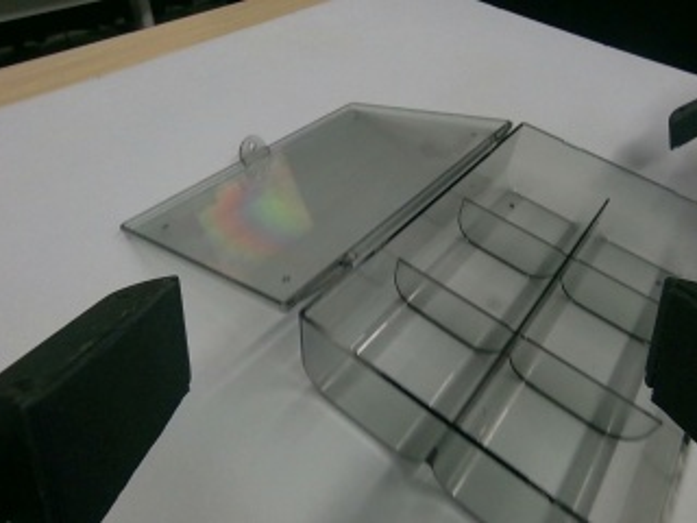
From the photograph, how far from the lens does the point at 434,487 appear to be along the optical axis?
6.79 inches

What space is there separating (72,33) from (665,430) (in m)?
2.282

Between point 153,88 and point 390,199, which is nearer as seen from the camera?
point 390,199

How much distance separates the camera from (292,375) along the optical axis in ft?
0.656

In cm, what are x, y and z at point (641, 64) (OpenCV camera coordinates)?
(28.7, -19.3, 44.5)

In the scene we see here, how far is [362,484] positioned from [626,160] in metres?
0.296

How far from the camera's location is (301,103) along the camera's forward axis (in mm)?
351

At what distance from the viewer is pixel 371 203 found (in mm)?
278

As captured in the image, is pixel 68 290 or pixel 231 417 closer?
pixel 231 417

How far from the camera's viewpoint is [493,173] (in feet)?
0.886

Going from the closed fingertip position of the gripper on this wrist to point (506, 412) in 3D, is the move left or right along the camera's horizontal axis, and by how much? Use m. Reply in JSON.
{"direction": "right", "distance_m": 0.050}

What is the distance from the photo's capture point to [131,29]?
192.4cm

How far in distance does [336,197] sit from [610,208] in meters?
0.156

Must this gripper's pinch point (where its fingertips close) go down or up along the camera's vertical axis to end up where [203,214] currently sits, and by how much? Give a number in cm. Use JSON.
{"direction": "up", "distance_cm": 3.3}

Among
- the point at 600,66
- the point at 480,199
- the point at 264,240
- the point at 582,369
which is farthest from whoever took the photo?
the point at 600,66

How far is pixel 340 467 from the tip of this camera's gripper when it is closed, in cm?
9.5

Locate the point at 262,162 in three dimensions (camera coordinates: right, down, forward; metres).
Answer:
(-0.053, -0.062, 0.299)

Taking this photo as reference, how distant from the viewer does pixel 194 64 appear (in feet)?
1.239

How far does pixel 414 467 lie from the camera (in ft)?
0.580

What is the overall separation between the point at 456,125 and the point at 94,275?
0.832 feet

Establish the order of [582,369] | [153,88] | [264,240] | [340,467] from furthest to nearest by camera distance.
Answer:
1. [153,88]
2. [264,240]
3. [582,369]
4. [340,467]

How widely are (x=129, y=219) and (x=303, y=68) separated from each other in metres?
0.204

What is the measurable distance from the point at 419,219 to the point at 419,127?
0.502 ft

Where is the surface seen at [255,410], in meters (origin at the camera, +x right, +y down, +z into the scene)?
(-0.036, 0.059, 0.188)

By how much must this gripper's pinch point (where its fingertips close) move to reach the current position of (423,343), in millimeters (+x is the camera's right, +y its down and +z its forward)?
(18, 30, 102)

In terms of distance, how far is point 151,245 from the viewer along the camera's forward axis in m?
0.245

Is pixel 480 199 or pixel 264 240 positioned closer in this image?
pixel 264 240
